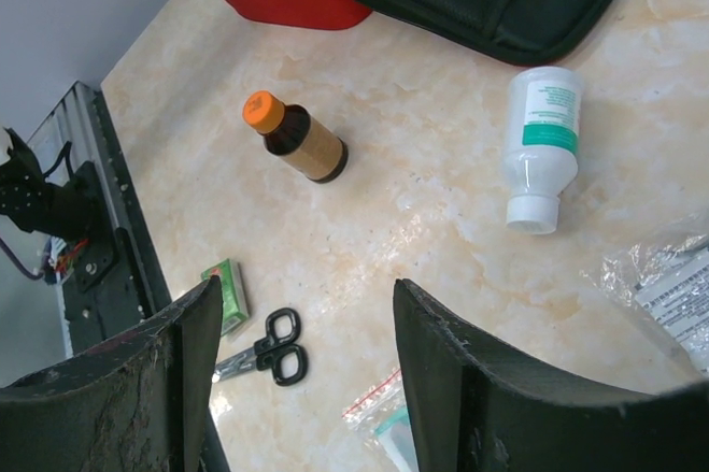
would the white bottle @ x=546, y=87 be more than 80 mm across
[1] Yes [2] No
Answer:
[2] No
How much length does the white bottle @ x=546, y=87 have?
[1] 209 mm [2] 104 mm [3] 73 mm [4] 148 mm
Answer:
[2] 104 mm
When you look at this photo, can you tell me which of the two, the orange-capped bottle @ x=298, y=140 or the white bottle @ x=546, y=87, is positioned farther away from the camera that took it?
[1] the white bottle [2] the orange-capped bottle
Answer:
[2] the orange-capped bottle
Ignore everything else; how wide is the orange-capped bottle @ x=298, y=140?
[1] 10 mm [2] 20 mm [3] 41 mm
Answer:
[3] 41 mm
